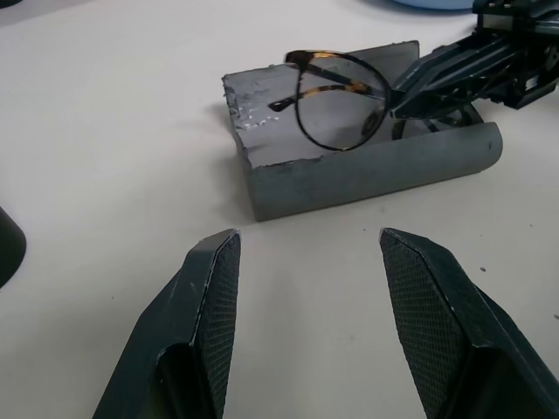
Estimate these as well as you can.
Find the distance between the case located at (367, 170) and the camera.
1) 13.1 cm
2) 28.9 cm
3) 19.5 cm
3)
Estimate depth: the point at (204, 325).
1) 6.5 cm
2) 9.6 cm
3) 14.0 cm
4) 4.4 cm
1)
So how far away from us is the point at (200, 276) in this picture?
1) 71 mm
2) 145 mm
1)
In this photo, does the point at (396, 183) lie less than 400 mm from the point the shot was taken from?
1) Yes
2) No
1)
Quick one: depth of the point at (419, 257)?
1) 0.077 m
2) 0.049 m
1)
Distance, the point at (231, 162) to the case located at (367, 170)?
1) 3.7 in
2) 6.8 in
1)
